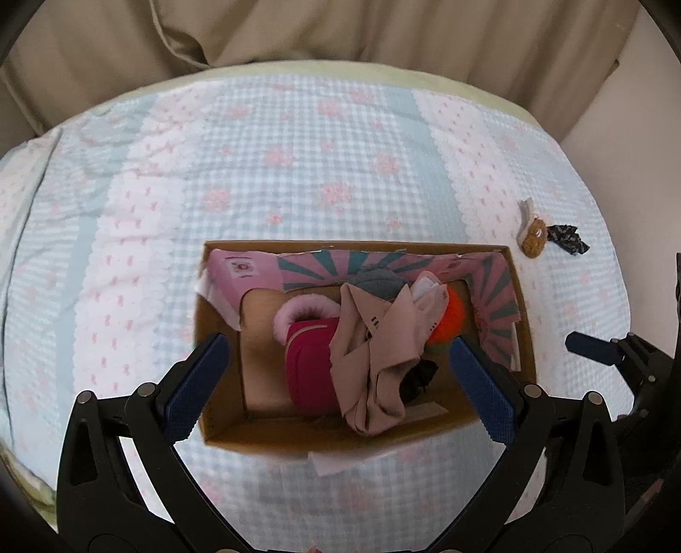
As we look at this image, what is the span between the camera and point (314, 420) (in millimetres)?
224

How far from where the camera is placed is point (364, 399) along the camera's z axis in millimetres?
174

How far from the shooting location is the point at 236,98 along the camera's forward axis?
1.387ft

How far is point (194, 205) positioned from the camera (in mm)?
326

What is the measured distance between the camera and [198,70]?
48.3 centimetres

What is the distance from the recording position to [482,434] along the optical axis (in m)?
0.254

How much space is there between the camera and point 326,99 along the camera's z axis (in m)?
0.444

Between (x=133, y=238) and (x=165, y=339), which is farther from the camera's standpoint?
(x=133, y=238)

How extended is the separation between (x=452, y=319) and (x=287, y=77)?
22.18 inches

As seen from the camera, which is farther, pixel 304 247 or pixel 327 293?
pixel 327 293

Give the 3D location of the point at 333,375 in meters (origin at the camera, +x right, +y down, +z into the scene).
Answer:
(-0.006, 0.089, 0.190)

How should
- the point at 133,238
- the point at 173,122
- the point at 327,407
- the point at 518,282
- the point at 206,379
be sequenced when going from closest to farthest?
the point at 206,379
the point at 327,407
the point at 518,282
the point at 133,238
the point at 173,122

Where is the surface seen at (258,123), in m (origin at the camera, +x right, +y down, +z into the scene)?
(-0.145, -0.243, 0.401)

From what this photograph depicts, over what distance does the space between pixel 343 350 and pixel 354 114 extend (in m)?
0.422

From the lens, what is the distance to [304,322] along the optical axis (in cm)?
21.9

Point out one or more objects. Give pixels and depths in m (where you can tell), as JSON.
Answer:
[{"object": "dark patterned scrap", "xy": [567, 238]}, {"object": "checked bedspread", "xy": [299, 169], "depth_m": 0.370}, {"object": "orange pompom", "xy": [452, 314], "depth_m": 0.264}, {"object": "beige garment", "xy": [375, 353], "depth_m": 0.176}, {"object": "cardboard box", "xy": [525, 340], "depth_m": 0.220}, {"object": "small brown plush charm", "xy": [533, 238], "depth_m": 0.350}]

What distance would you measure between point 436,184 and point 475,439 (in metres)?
0.388

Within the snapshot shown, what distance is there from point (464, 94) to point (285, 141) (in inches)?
20.86
